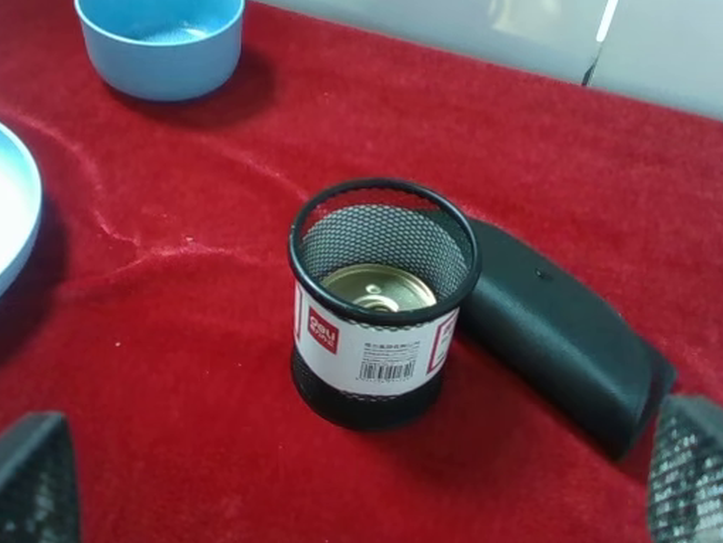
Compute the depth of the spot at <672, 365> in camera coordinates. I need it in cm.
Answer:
It's about 48.4 cm away.
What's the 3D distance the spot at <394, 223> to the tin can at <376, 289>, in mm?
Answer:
Just about 36 mm.
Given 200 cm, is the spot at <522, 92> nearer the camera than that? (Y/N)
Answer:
Y.
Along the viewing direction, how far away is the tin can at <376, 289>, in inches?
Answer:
It's 17.5 in away.
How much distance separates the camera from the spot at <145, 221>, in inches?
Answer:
It's roughly 20.3 in from the lens.
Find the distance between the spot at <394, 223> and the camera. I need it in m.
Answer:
Close to 0.436 m.
